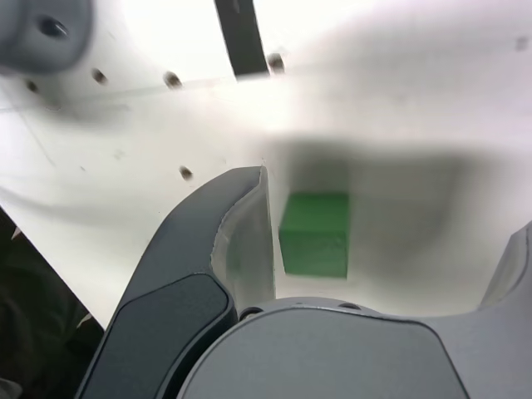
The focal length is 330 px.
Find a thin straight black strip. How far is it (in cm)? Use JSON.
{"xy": [237, 17], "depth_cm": 16.3}
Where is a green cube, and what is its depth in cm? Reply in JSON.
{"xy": [314, 226], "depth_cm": 19.0}
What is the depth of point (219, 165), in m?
0.223
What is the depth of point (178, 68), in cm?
18.7
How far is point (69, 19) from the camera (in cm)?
17.3
